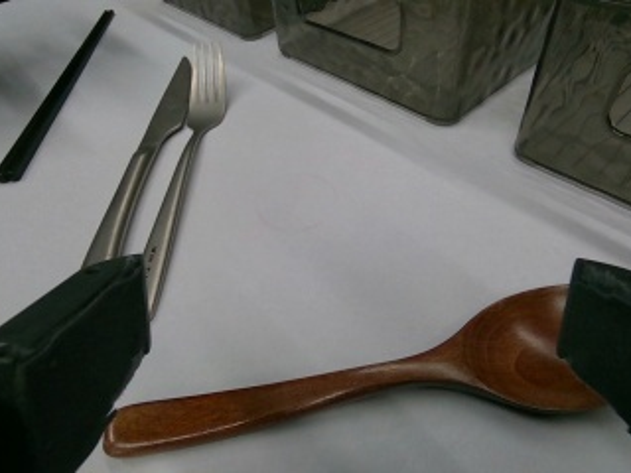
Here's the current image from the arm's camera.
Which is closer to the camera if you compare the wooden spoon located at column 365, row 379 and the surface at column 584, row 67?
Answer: Pretty sure it's the wooden spoon located at column 365, row 379.
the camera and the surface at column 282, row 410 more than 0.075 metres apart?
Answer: Yes
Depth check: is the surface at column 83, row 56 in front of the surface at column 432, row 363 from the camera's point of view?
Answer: No
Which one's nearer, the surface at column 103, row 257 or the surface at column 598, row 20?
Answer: The surface at column 598, row 20 is the nearer one.
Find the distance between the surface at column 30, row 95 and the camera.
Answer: The surface at column 30, row 95 sits about 0.306 metres away.
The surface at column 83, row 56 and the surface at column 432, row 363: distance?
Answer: Best guess: 0.349 metres.
